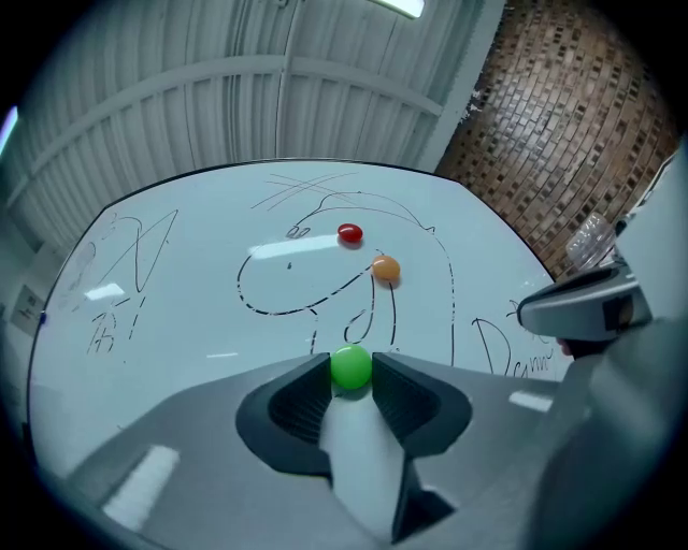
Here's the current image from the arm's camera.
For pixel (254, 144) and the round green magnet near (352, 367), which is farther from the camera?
Pixel (254, 144).
